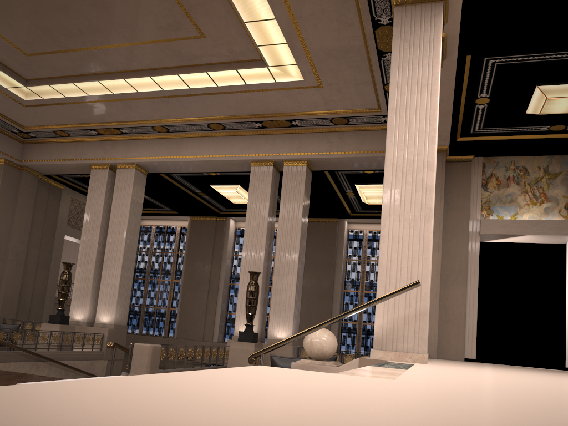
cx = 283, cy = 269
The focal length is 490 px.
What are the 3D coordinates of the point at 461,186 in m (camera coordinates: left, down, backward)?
(-4.71, -2.20, -12.94)

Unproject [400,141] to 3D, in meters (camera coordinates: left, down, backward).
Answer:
(-1.67, -1.82, -6.97)

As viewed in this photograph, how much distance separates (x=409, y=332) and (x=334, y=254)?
14.1m

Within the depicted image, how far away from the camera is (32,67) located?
495 inches

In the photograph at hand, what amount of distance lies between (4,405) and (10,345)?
12015mm

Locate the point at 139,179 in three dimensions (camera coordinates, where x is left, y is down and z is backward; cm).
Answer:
(481, -297, -1627)

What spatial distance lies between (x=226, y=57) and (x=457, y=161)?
21.4 ft

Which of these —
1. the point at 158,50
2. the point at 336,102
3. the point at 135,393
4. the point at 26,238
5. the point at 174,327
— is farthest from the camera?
the point at 174,327

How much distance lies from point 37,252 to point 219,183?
23.9 feet

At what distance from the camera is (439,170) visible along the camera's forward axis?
12466 mm

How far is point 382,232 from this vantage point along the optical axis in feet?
22.4

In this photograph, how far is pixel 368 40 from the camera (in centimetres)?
987

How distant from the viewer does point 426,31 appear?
7126 mm

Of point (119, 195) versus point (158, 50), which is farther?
point (119, 195)

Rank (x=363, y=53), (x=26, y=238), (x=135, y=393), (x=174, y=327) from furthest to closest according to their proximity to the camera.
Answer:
1. (x=174, y=327)
2. (x=26, y=238)
3. (x=363, y=53)
4. (x=135, y=393)

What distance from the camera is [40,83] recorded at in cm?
1321

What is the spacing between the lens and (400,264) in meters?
6.70

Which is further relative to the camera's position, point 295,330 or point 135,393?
point 295,330

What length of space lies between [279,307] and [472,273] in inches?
205

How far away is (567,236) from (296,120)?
25.1 feet

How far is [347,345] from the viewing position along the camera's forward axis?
20.4 m

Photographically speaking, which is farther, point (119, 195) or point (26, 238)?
point (26, 238)

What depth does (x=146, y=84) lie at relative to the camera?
12675 mm
